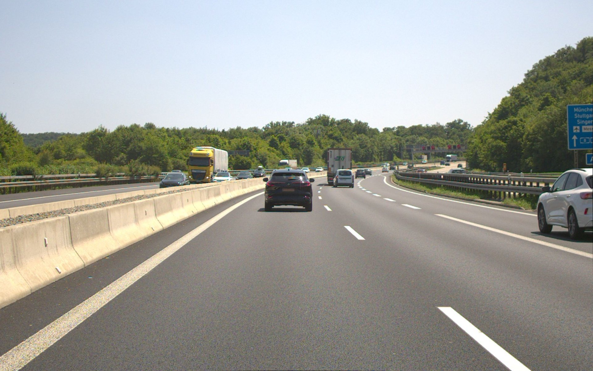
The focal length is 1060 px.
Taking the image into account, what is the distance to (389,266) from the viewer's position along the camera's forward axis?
17103mm

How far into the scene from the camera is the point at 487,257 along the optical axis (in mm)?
19266

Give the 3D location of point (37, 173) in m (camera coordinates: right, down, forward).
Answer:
(-18.68, -0.58, 76.83)

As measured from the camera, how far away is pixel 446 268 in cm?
1699

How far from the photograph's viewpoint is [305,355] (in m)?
8.96

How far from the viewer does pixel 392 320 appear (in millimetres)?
10969

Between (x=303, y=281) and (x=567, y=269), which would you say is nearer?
(x=303, y=281)

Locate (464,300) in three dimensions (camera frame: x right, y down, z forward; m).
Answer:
(2.06, 1.42, 12.78)

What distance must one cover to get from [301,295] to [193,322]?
2.70 meters

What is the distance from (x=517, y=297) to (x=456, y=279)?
1.99 meters

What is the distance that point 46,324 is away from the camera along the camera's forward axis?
34.6 feet

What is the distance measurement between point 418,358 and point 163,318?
325 centimetres

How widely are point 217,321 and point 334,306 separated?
1981 millimetres

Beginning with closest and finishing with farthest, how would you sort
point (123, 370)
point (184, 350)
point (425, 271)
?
point (123, 370)
point (184, 350)
point (425, 271)

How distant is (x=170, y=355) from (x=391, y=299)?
15.2 ft

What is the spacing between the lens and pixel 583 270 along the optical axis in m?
16.8

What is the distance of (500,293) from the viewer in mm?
13327

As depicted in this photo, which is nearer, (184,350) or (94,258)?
(184,350)

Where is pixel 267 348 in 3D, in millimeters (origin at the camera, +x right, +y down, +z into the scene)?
(-231, 1435, 9148)

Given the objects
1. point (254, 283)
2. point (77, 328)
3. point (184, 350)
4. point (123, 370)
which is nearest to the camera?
point (123, 370)

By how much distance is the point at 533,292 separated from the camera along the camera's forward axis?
529 inches

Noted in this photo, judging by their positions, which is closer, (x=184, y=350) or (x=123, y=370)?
(x=123, y=370)

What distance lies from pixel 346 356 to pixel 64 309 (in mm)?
4086
